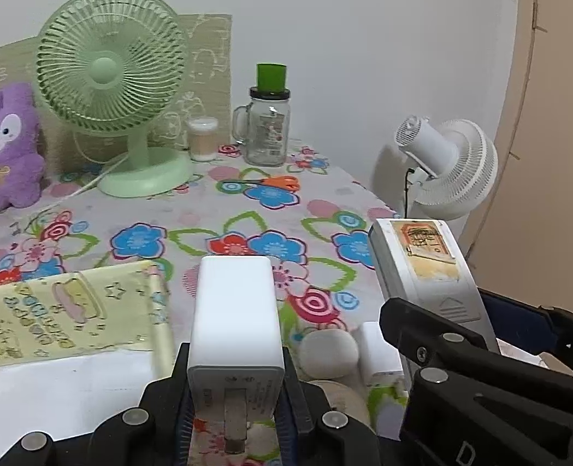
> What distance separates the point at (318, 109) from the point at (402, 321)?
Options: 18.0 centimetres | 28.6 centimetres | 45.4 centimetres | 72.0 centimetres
72.0 centimetres
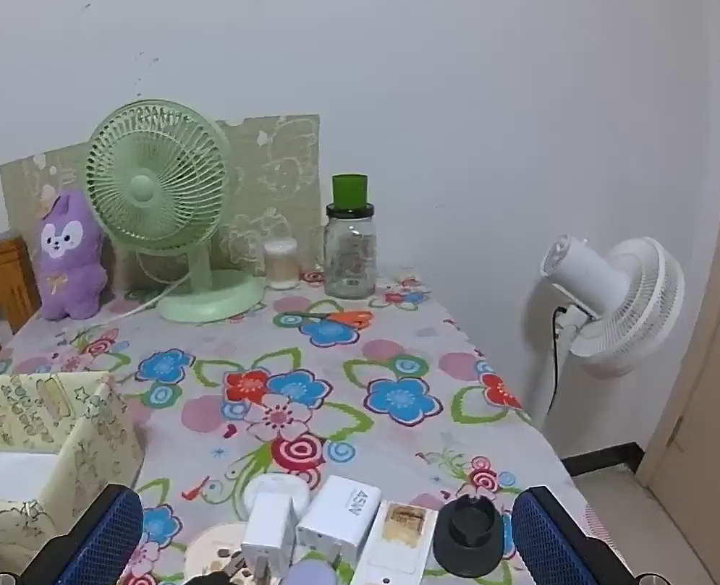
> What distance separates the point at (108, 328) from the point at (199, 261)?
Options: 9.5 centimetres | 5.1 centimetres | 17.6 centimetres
17.6 centimetres
